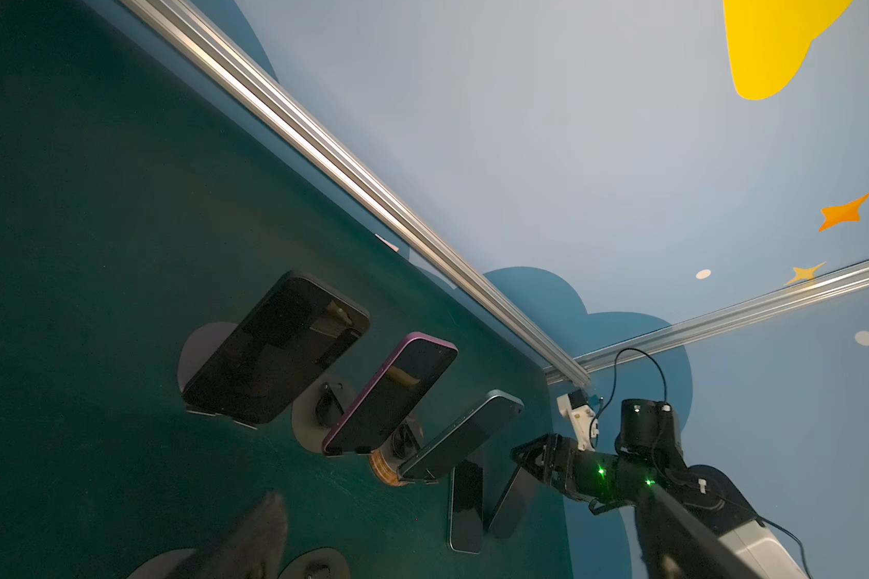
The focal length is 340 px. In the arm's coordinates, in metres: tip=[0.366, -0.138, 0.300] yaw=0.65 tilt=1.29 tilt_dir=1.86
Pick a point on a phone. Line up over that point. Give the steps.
Phone: pixel (421, 358)
Where the gripper would land: (126, 558)
Gap right in the image ≈ 0.113 m
Gap up in the image ≈ 0.136 m
Image right, in the arm's axes = (cos(yaw), sin(yaw)) = (cos(0.65), sin(0.65)) = (0.796, 0.605)
Image up, in the arm's axes = (-sin(yaw), cos(yaw)) = (-0.605, 0.796)
Move = gap right · image right + gap up · image up = 0.113 · (0.796, 0.605) + 0.136 · (-0.605, 0.796) = (0.008, 0.177) m
New position = tip + move = (0.366, -0.138) + (0.008, 0.177) = (0.374, 0.039) m
Length of the move = √(0.008² + 0.177²) = 0.177 m
Lined up already (within 0.02 m)? 0.177 ≥ 0.02, so no
